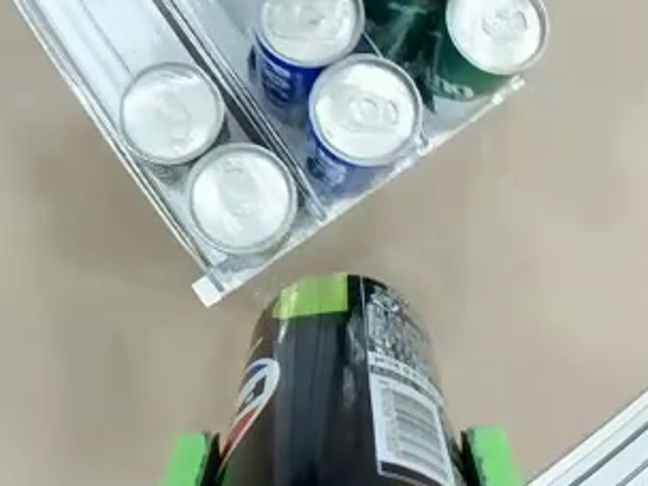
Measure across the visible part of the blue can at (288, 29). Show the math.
Physical size ~ 4.3 cm
Endpoints: (260, 9), (333, 62)
Apparent size = sqrt((333 - 260)**2 + (62 - 9)**2) = 90 px
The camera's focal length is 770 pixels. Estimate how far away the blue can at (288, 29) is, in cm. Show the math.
Distance = focal length * physical size / apparent size = 770 * 4.3 / 90 = 36.8 cm
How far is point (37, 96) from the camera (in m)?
0.475
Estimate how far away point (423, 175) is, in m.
0.496
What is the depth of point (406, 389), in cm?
14.6
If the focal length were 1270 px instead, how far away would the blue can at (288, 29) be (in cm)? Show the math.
Distance = focal length * physical size / apparent size = 1270 * 4.3 / 90 = 60.7 cm
